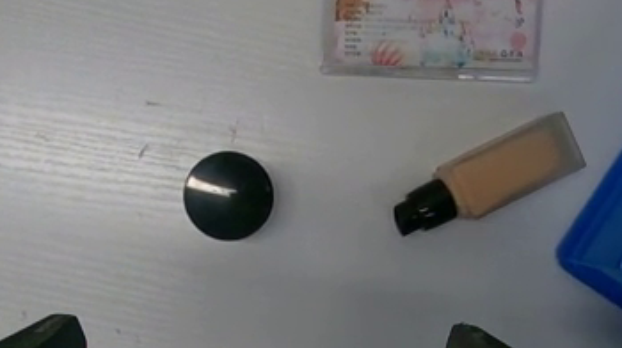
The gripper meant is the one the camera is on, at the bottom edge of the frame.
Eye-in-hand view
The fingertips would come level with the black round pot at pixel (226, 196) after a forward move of 16.2cm.
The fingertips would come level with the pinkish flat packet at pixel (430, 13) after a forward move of 25.7cm.
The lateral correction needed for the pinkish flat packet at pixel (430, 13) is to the right.
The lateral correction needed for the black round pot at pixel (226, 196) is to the left.
